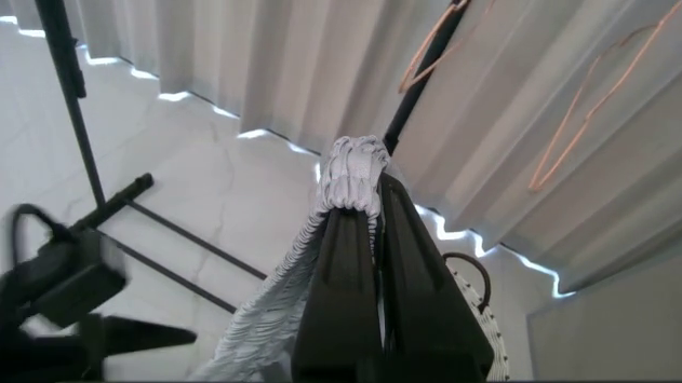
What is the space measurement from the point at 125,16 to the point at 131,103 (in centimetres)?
37.6

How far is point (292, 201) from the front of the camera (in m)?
1.406

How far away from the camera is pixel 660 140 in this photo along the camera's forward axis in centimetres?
110.9

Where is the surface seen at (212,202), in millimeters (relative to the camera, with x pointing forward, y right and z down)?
(1285, -476, 40)

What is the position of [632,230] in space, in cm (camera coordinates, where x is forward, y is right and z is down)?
(131.6, 111.2, 14.9)

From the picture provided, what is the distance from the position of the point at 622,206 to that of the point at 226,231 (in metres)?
1.452

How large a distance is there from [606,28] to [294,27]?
97.3 centimetres

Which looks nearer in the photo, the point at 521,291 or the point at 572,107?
the point at 572,107

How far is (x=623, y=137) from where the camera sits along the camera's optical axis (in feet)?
3.723

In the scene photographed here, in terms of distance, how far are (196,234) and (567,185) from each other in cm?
135.3

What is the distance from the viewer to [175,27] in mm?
1407

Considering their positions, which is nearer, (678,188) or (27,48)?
(678,188)

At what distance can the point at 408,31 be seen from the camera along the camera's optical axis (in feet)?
3.686

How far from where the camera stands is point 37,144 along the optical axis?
3.967 ft

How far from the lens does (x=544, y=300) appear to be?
145.5cm

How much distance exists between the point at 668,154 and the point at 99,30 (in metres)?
2.270

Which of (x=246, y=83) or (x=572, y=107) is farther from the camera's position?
(x=246, y=83)

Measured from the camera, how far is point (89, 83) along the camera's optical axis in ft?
4.877

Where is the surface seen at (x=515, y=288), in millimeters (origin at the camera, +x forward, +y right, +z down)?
(1446, 724, 406)

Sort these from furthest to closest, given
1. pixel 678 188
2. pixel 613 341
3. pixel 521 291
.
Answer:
1. pixel 521 291
2. pixel 678 188
3. pixel 613 341

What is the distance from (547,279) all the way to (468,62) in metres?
1.039

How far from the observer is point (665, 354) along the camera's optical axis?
0.884 metres

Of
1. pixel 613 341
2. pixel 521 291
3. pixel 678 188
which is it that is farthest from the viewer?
pixel 521 291
